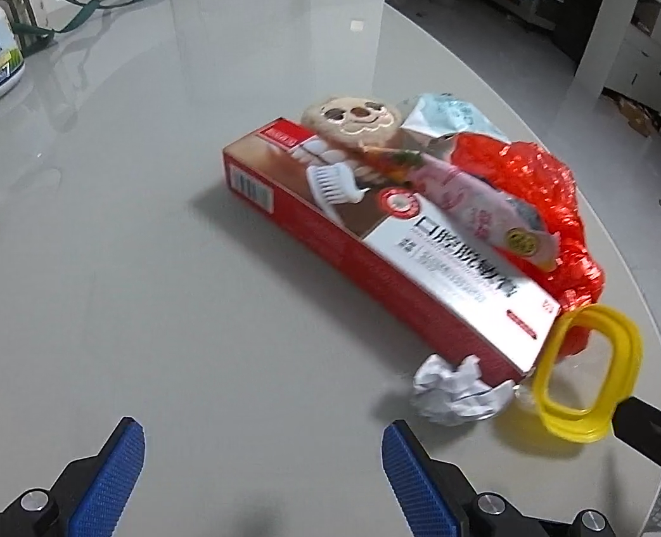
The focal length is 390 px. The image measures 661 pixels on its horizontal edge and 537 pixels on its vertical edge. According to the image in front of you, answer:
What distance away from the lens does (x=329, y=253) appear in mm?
216

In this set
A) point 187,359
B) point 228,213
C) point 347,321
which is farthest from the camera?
point 228,213

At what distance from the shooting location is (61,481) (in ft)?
0.208

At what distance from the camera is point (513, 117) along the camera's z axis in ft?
1.232

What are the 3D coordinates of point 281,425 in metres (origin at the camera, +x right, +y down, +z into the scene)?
(-0.022, 0.073, 0.171)

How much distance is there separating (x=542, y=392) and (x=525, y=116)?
7.385ft

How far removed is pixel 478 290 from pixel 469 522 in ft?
0.424

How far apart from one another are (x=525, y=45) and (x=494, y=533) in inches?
162.12

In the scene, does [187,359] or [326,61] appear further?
[326,61]

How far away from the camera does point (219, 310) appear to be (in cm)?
20.1

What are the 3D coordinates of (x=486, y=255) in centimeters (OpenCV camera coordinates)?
(8.3, -0.9, 19.6)

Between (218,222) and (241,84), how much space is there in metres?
0.187

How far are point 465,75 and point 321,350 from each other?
1.320 ft

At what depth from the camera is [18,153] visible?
275 mm

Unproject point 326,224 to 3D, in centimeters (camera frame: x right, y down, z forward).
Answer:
(-0.2, -2.3, 20.2)

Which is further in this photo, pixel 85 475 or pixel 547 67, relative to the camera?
pixel 547 67

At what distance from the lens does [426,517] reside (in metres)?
0.077

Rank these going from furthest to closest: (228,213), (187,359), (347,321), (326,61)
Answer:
(326,61)
(228,213)
(347,321)
(187,359)

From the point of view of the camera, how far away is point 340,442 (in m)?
0.169

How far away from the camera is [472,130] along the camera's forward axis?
0.240 metres

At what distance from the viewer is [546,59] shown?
2.824m

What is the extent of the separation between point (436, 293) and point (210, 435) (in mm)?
125

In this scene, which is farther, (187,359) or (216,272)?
(216,272)
